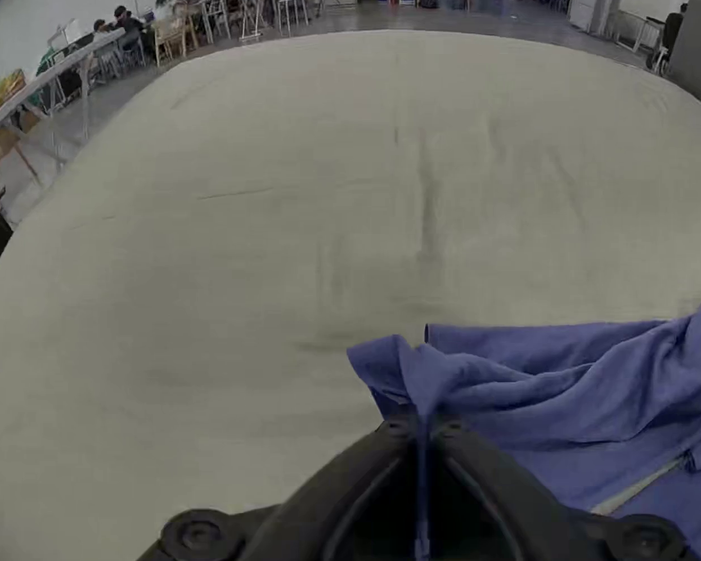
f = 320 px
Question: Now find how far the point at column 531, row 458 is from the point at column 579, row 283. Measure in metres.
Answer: It comes to 0.172 metres.

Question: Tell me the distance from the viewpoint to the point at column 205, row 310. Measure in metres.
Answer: Maybe 0.261 metres.

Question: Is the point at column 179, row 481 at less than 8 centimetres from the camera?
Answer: no

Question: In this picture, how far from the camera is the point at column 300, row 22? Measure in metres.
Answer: Maybe 3.790 metres.

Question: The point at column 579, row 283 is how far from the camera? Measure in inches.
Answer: Somewhere near 8.8 inches.

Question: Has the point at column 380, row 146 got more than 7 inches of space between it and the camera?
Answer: yes

